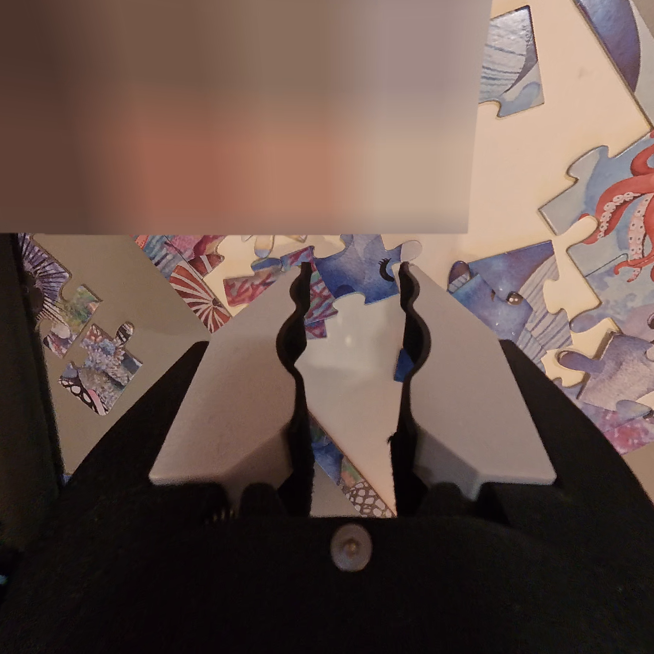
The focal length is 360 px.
Question: Estimate how far from the lens pixel <398, 440> is. Answer in millimetres.
Answer: 182 millimetres

Question: Please compare pixel <333, 620> and pixel <279, 305> and say which is nearer to the camera.
Answer: Pixel <333, 620>

Question: Is pixel <524, 381> set back farther from the camera than pixel <35, 286>? Reply YES or NO.
Answer: NO

Question: Please give distance of pixel <333, 620> from pixel <279, 305>. Answer in millimetres.
Answer: 76 millimetres

